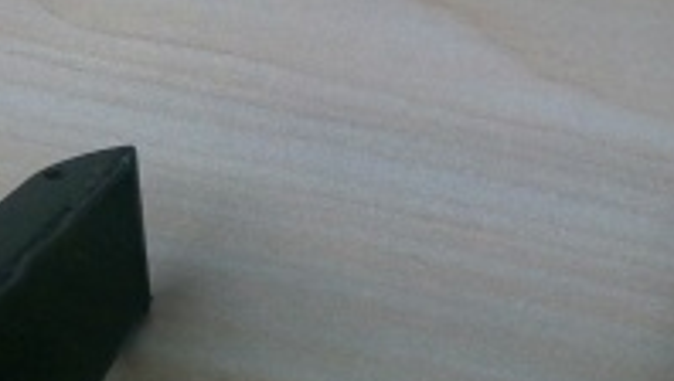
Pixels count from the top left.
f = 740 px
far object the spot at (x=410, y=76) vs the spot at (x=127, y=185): spot at (x=410, y=76)
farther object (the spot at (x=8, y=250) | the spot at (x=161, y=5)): spot at (x=161, y=5)
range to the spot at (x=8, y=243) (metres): 0.07
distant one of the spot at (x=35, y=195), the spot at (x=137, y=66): spot at (x=137, y=66)
